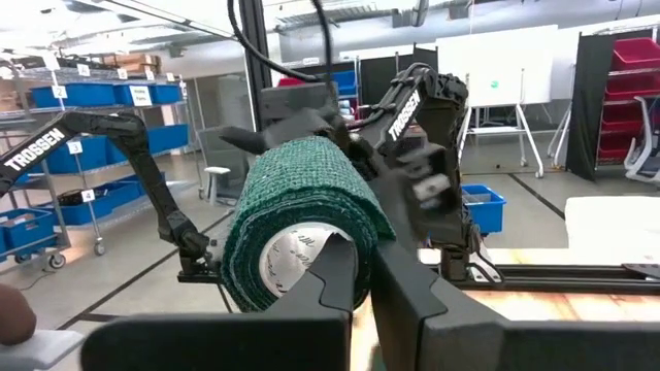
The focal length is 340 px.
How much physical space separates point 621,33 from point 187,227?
14.807 feet

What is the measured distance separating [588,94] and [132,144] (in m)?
4.344

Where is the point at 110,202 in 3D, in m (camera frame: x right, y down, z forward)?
(-2.258, 0.158, 3.381)

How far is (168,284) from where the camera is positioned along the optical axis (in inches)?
96.89

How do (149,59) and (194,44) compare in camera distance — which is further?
(194,44)

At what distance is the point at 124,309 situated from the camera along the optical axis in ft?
7.201

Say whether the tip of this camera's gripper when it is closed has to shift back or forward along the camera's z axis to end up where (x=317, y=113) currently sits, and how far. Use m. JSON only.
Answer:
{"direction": "forward", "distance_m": 0.128}

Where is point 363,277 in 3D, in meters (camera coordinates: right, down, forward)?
(0.010, 0.027, 0.100)

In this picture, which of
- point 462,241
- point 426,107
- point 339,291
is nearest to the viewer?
point 339,291

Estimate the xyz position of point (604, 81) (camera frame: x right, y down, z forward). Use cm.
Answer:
(276.8, -106.6, 333.8)

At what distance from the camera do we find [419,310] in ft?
0.199

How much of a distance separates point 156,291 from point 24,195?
1.812m

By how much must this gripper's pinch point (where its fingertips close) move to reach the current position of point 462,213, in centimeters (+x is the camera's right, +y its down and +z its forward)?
(23.8, 3.2, 52.2)

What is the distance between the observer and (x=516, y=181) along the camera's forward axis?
391.3cm

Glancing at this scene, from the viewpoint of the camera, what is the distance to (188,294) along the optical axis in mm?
2322

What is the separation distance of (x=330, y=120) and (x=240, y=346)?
21.3cm

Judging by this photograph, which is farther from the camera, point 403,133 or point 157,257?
point 157,257

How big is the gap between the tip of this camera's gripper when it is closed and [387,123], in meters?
0.306

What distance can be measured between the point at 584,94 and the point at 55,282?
5.330 m

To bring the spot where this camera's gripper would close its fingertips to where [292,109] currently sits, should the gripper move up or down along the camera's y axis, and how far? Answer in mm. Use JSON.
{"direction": "up", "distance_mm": 87}

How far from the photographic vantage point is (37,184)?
109.04 inches

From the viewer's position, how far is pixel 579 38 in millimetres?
3550

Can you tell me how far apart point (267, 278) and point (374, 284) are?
3.3cm

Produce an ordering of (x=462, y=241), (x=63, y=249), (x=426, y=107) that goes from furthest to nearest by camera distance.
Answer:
(x=63, y=249)
(x=462, y=241)
(x=426, y=107)

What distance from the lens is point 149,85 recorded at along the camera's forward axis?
351.2 centimetres

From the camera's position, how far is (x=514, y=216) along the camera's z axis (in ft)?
9.690

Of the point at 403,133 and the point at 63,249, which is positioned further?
the point at 63,249
